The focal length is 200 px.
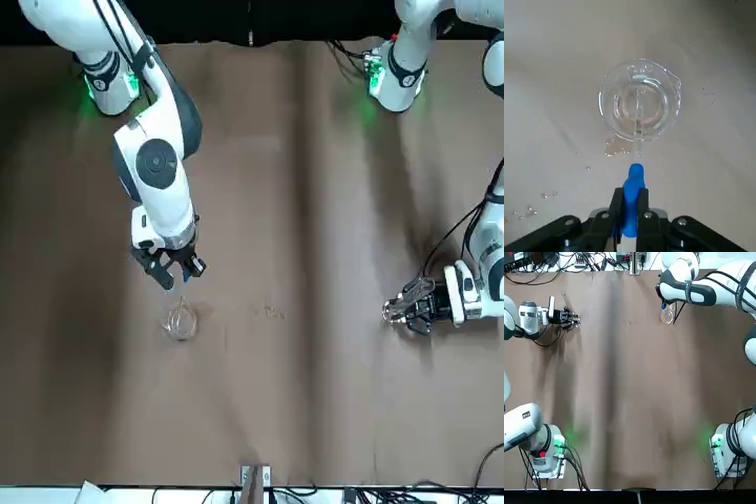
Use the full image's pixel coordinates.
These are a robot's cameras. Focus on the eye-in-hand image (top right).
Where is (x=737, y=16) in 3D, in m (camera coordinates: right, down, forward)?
(0.178, -0.183, 0.326)

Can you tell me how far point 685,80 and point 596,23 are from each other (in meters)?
0.177

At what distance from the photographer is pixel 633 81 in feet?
1.117

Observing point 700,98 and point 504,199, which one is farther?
point 504,199

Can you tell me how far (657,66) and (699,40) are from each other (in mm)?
84

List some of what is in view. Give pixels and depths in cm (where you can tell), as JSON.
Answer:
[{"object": "squat clear beaker", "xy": [638, 108]}, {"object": "pipette", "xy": [633, 180], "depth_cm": 15.5}]

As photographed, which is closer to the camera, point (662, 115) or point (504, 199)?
point (662, 115)

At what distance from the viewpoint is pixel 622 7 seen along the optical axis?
340mm

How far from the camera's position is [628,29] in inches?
13.41

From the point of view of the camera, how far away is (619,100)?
1.125 feet

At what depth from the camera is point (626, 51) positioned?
342 millimetres

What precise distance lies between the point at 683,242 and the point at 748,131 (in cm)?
29.7

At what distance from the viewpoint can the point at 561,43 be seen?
0.350 m

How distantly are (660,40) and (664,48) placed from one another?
0.049ft

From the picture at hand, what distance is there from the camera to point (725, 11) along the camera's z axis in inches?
12.88

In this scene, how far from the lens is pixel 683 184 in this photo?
1.123ft

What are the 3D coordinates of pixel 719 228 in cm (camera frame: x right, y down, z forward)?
(15.5, 17.8, 34.0)
